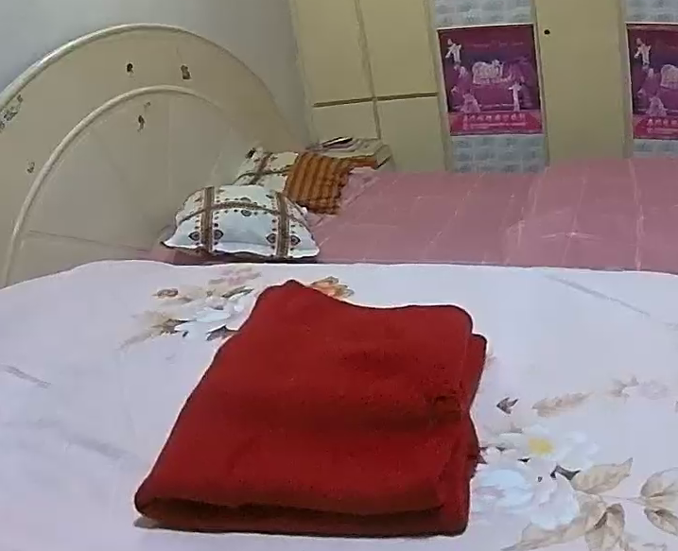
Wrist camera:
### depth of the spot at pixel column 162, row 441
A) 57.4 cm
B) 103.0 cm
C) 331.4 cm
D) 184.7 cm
A

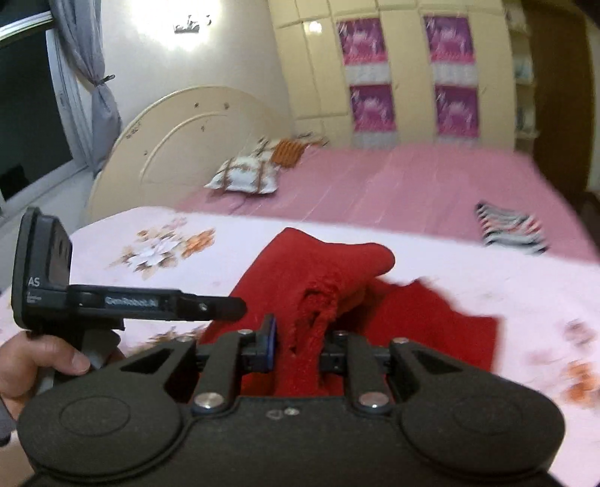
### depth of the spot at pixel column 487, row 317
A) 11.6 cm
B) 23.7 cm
B

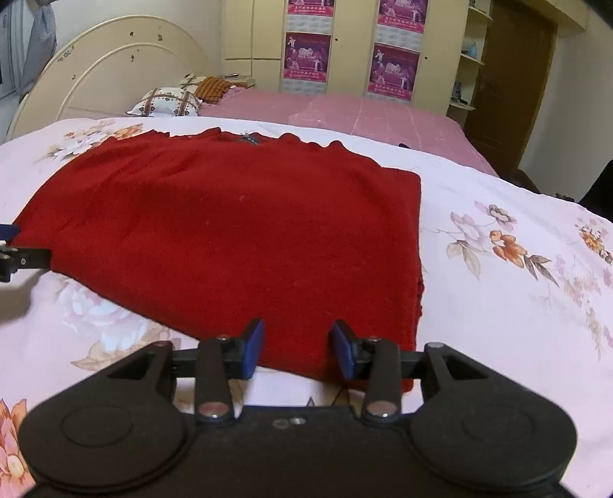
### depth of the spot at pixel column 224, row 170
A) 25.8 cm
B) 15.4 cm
A

